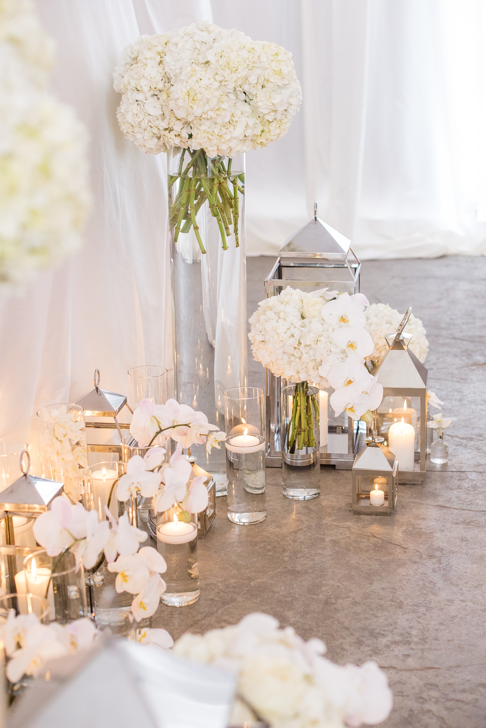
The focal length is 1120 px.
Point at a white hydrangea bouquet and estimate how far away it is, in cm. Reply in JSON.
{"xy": [205, 111], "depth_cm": 171.9}
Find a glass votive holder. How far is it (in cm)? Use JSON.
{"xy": [246, 455], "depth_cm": 177.5}
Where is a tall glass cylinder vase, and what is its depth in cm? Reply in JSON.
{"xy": [208, 287], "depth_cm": 189.2}
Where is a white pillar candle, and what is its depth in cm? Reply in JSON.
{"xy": [323, 417], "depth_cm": 198.8}
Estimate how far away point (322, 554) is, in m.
1.73
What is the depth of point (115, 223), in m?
1.95
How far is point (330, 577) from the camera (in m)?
1.67
